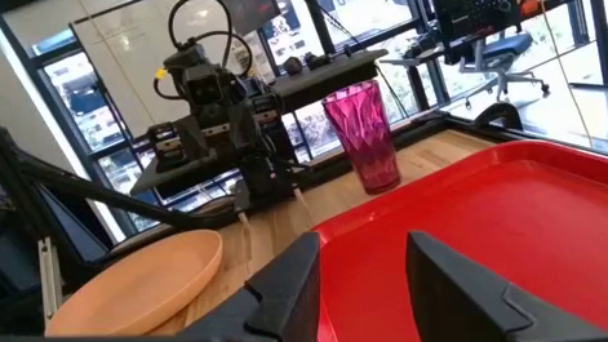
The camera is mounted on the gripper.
Prompt: Work out how far pixel <235, 276> is from pixel <493, 263>.
(A) 0.07 meters (B) 0.33 meters (C) 0.15 meters
Response: B

Prompt: How much distance separates the camera from pixel <493, 263>?
(A) 1.50 meters (B) 0.38 meters (C) 0.19 meters (D) 0.75 meters
Response: B

Prompt: What is the distance between the camera and pixel <553, 323>? No need to be exact.
Response: 0.06 meters

